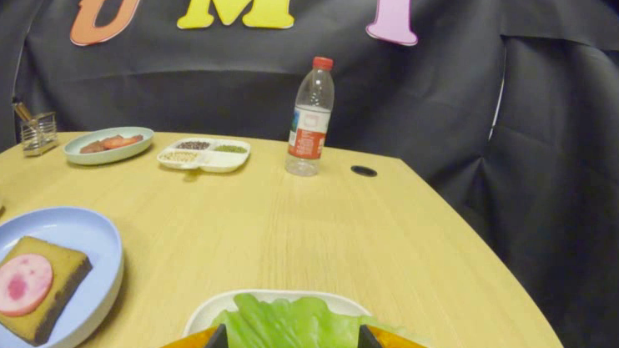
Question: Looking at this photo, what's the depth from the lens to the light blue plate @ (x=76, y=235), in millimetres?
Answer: I'd estimate 205 millimetres.

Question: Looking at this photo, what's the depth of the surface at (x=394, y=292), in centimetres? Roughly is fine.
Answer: It's about 23 centimetres away.

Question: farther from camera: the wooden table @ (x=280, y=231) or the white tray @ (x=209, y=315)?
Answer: The wooden table.

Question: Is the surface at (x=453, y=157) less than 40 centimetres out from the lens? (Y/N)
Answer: N

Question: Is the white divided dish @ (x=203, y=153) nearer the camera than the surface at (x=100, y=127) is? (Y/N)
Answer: Y

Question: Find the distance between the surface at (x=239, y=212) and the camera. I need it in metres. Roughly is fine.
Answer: Roughly 0.34 metres from the viewpoint.

